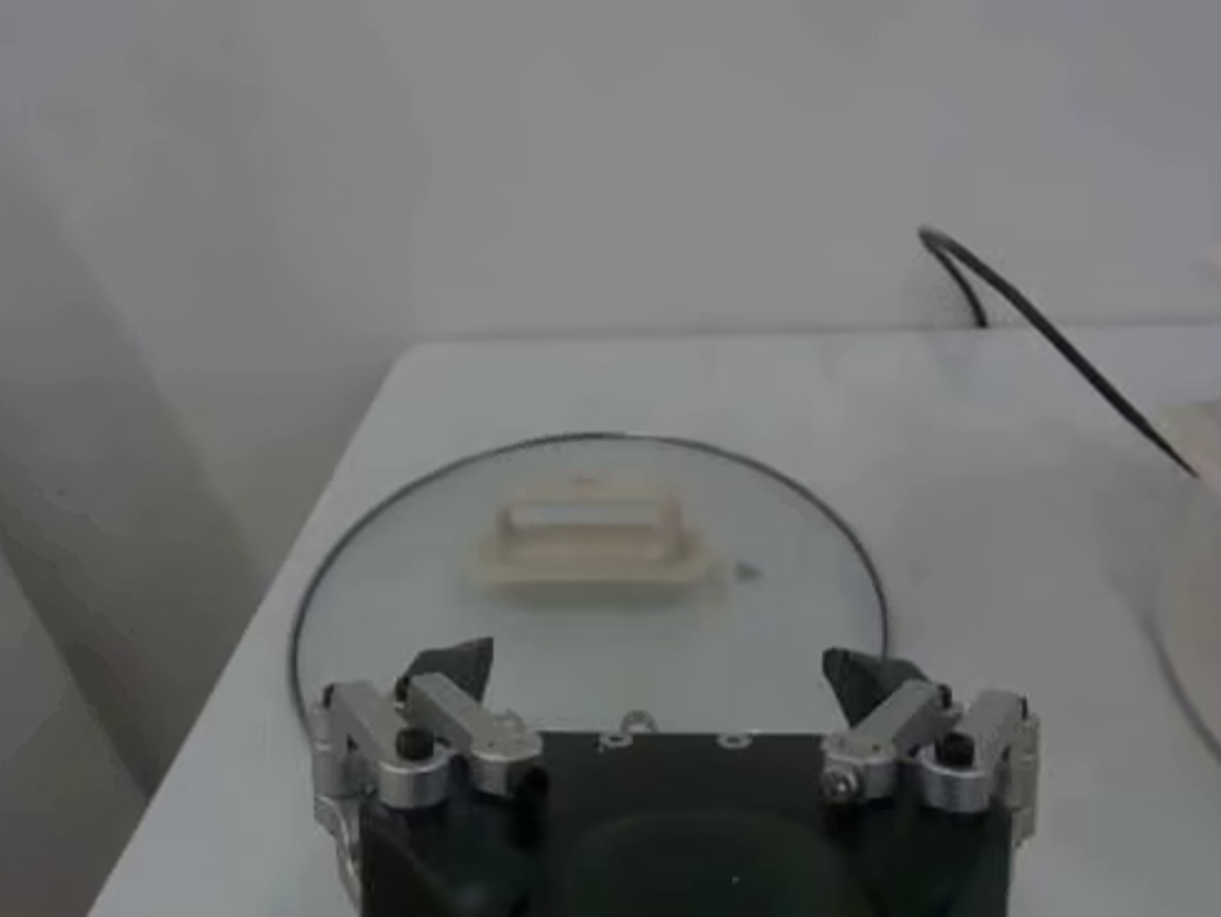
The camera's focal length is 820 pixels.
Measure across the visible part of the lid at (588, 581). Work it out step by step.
True span ≈ 27.7 cm
Edge pixels: (318, 577), (879, 586)
Span in pixels = √((879 - 318)² + (586 - 577)²) = 561 px
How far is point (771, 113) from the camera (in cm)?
54.1
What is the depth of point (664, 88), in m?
0.533
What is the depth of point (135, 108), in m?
0.539
